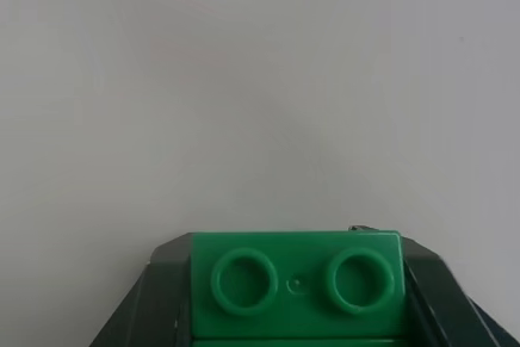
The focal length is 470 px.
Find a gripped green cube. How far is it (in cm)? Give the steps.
Location: (262, 285)
Endpoints: (191, 286), (403, 283)
Size in the image = sqrt((403 - 191)^2 + (286 - 283)^2) = 212 px
Actual size ≈ 3.3 cm
Depth = focal length * actual size / size in the image = 470 * 3.3 / 212 = 7.3 cm
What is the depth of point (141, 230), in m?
0.102
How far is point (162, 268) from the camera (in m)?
0.077
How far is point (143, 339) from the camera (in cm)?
6.4
